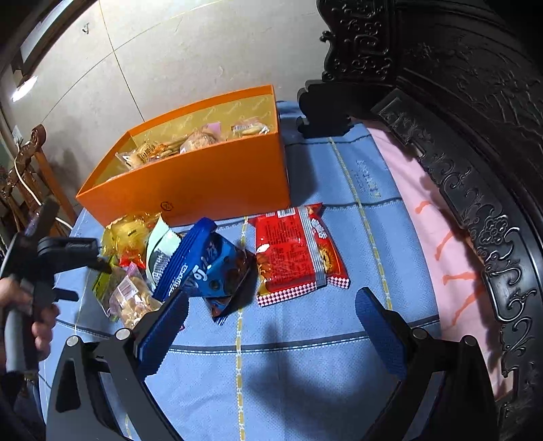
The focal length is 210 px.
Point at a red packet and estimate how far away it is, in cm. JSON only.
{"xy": [298, 259], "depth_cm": 20.1}
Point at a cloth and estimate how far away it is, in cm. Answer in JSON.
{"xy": [306, 374], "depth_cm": 15.7}
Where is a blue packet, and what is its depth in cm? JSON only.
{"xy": [208, 267], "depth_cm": 16.6}
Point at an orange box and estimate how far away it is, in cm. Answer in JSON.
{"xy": [232, 178], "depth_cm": 22.7}
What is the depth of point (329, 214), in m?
0.261
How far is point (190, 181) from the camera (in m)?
0.226
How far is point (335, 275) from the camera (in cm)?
19.6
